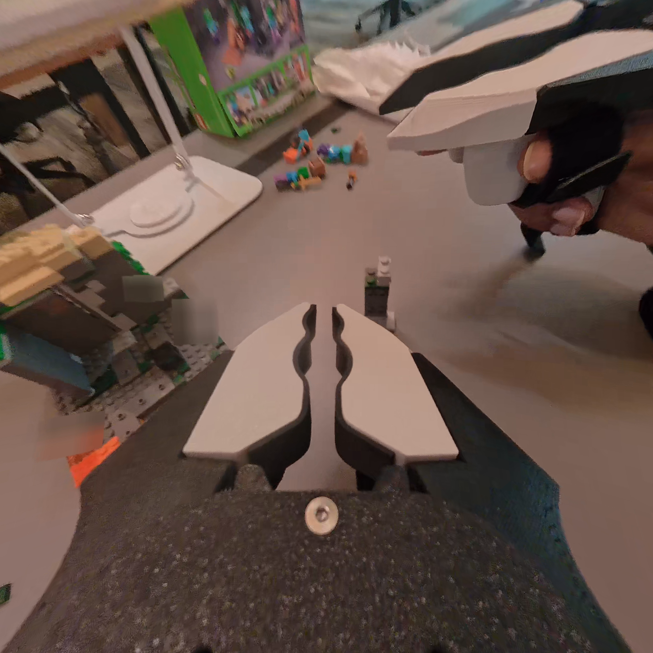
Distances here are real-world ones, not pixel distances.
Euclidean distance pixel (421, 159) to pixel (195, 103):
34 cm
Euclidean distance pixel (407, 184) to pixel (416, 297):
16 cm
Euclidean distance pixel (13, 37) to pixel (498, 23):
30 cm
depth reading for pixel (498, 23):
13 cm
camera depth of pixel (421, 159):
34 cm
